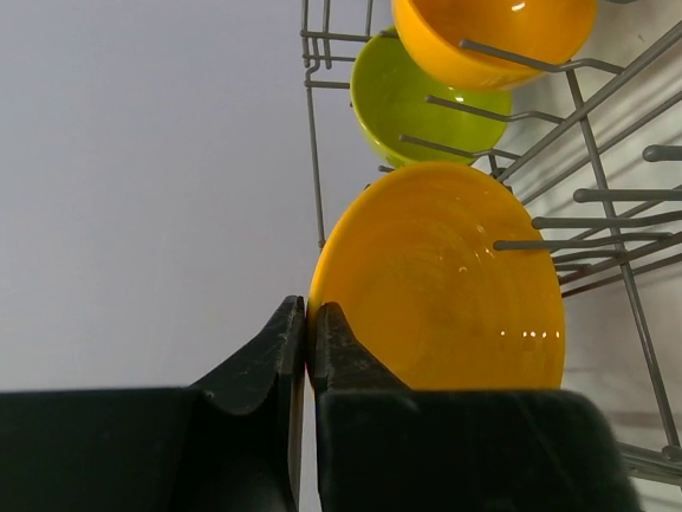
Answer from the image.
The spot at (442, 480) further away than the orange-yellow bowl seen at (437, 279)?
no
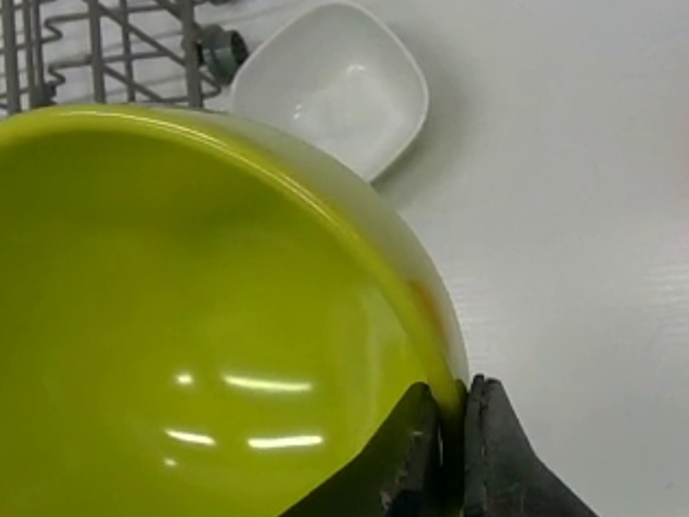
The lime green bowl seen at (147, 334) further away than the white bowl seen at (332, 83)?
no
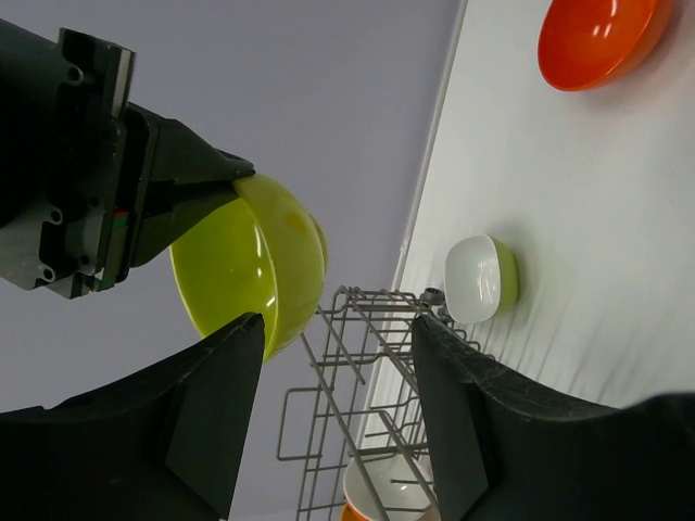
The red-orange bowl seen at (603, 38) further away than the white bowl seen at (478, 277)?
no
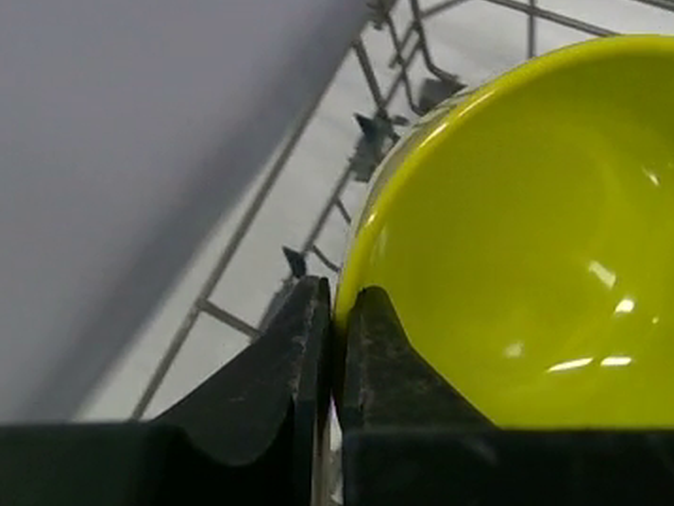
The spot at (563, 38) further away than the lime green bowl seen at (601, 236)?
yes
